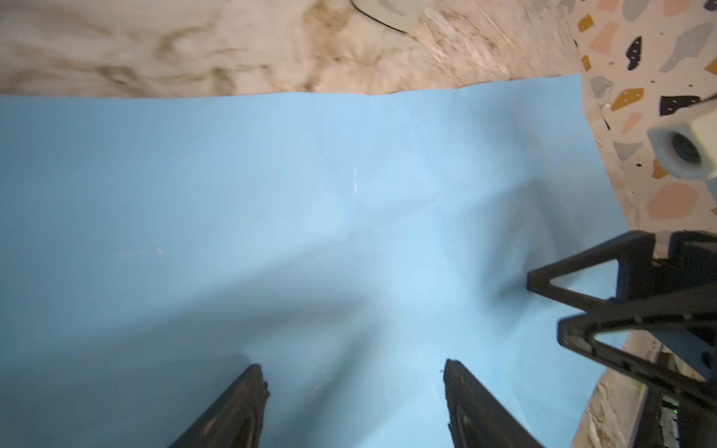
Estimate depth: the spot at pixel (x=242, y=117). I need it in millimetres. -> 114 mm
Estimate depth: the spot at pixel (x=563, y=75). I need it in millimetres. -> 355 mm
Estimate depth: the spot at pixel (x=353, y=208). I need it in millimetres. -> 133 mm
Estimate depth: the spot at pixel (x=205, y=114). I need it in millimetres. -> 106 mm
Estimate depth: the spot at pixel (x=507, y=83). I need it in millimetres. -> 257 mm
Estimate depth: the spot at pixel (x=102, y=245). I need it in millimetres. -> 82 mm
